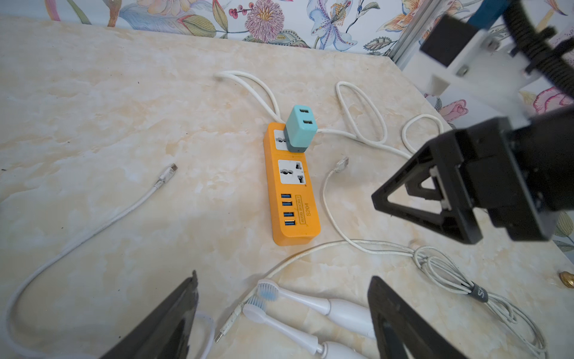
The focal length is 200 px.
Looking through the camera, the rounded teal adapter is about 24.4 cm away.
